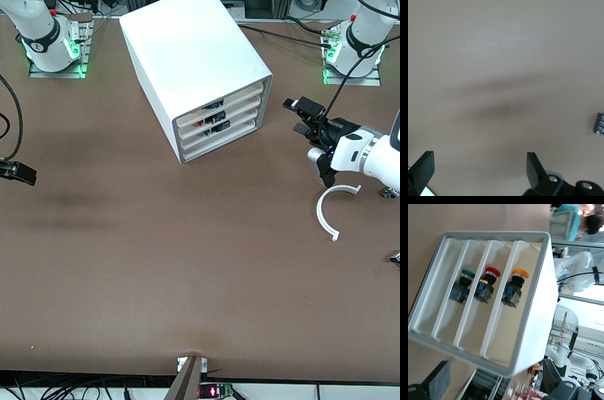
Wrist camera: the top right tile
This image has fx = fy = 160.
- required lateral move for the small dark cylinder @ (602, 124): right
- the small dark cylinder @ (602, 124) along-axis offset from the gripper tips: 27 cm
